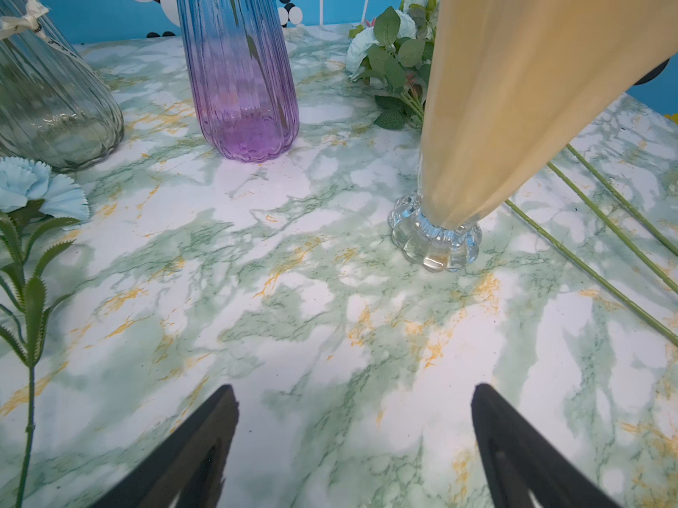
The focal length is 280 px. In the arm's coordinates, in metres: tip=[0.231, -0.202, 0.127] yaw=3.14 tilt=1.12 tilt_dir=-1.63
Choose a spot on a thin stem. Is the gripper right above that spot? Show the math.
Thin stem: pixel (619, 295)
Going straight down, the gripper lands at: (328, 433)
Error right in the picture ≈ 0.269 m
Error up in the picture ≈ 0.102 m
Picture right, in the arm's axes = (cos(yaw), sin(yaw)) = (cos(3.14), sin(3.14)) = (-1.000, 0.002)
Picture up, in the arm's axes = (-sin(yaw), cos(yaw)) = (-0.002, -1.000)
Move = error right × picture right + error up × picture up = 0.269 × (-1.000, 0.002) + 0.102 × (-0.002, -1.000) = (-0.269, -0.101) m
Target = tip + move = (0.231, -0.202) + (-0.269, -0.101) = (-0.038, -0.303) m
Distance to move = √((-0.269)² + (-0.101)²) = 0.287 m
Lined up (within 0.02 m)? 0.287 ≥ 0.02, so no
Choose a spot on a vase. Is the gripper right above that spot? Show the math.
Vase: pixel (243, 92)
Going straight down, the gripper lands at: (328, 433)
Error right in the picture ≈ -0.095 m
Error up in the picture ≈ 0.249 m
Picture right, in the arm's axes = (cos(yaw), sin(yaw)) = (cos(3.14), sin(3.14)) = (-1.000, 0.002)
Picture up, in the arm's axes = (-sin(yaw), cos(yaw)) = (-0.002, -1.000)
Move = error right × picture right + error up × picture up = -0.095 × (-1.000, 0.002) + 0.249 × (-0.002, -1.000) = (0.095, -0.249) m
Target = tip + move = (0.231, -0.202) + (0.095, -0.249) = (0.326, -0.451) m
Distance to move = √(0.095² + (-0.249)²) = 0.267 m
Lined up (within 0.02 m)? 0.267 ≥ 0.02, so no
